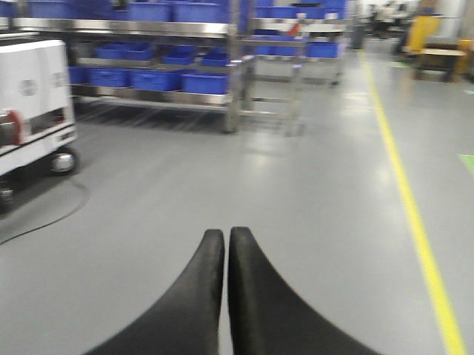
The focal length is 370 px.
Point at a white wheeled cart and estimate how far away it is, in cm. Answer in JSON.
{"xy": [37, 114], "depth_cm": 207.5}
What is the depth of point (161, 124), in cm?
345.5
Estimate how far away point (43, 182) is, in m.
2.308
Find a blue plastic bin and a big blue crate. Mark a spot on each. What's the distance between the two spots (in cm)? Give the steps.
Blue plastic bin: at (160, 14), depth ~ 302.0 cm
Big blue crate: at (196, 83), depth ~ 303.7 cm
Gap across the image ~ 63.0 cm
Depth gap = 303.7 - 302.0 = 1.7 cm
Total distance = sqrt(gap across the image**2 + depth gap**2) = sqrt(63.0**2 + 1.7**2) = 63.0 cm
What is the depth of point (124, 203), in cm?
206.5
